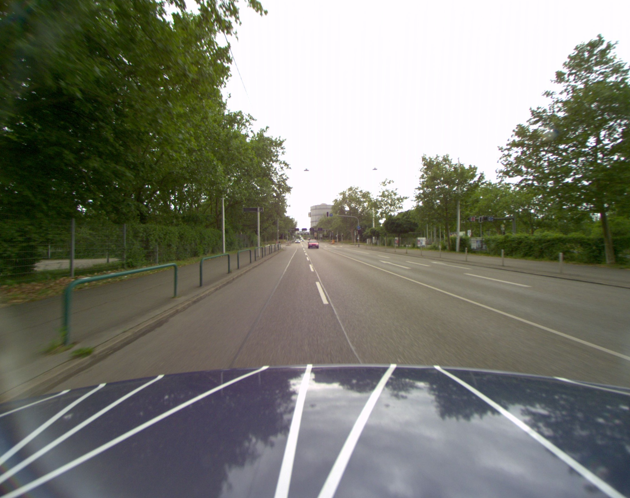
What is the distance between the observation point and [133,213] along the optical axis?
10.5m

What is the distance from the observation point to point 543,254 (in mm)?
16758

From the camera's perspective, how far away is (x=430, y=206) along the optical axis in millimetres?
24161

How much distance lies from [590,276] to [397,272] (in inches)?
309

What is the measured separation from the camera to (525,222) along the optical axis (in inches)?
1626

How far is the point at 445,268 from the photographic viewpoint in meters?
14.3

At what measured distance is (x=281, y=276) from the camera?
1131cm

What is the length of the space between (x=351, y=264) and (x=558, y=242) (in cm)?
1287

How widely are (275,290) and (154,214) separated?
14397mm

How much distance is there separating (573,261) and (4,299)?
24774mm

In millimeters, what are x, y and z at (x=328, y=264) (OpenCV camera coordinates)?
(789, 981, 15896)

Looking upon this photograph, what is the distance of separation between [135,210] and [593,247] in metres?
23.0

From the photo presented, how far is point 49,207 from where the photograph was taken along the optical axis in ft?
23.3

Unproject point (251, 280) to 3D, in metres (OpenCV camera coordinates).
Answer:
(-2.64, 1.29, 10.12)

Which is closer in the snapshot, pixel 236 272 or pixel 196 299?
pixel 196 299

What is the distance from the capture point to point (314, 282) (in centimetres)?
950

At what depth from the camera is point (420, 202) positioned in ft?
81.1

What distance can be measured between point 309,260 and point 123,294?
12.3 meters

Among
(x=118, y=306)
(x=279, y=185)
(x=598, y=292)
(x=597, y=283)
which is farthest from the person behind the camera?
(x=279, y=185)

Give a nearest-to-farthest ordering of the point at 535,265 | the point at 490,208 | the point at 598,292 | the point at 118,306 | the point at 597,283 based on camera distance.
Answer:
the point at 118,306 → the point at 598,292 → the point at 597,283 → the point at 535,265 → the point at 490,208

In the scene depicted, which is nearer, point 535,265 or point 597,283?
point 597,283

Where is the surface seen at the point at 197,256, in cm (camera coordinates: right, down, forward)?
(-875, 53, 1809)

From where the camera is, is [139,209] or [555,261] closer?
[139,209]
